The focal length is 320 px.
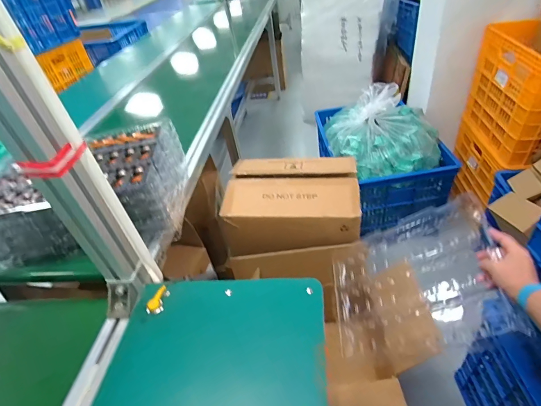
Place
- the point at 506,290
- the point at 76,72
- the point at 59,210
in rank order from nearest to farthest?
the point at 59,210 → the point at 506,290 → the point at 76,72

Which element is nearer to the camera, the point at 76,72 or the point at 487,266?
the point at 487,266

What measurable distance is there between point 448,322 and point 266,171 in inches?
26.79

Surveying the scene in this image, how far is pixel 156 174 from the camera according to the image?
2.133ft

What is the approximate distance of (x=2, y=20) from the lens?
34.5 centimetres

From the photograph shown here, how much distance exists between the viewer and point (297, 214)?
37.75 inches

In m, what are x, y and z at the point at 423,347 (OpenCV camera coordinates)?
(0.306, 0.288, 0.624)

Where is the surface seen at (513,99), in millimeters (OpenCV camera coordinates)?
(1004, -429, 1272)

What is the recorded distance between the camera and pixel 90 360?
1.564ft

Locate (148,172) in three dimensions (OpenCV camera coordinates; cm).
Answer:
(-23.7, -5.9, 65.2)

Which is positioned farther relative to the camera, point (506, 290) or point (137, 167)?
point (137, 167)

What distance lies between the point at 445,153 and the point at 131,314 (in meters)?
1.44

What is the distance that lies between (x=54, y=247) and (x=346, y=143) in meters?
1.14

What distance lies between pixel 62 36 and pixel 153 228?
1996mm

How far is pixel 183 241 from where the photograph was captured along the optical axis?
97.8 cm

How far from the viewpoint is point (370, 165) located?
52.82 inches

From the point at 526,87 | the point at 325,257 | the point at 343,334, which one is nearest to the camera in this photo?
the point at 343,334

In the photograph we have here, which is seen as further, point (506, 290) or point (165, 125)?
point (165, 125)

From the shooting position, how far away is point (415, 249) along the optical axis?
71.6 cm

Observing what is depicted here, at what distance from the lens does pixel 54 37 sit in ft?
6.54

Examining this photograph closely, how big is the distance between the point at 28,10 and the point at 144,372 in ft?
7.18

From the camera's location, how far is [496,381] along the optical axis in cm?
82.6

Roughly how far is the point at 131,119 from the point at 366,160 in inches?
80.50
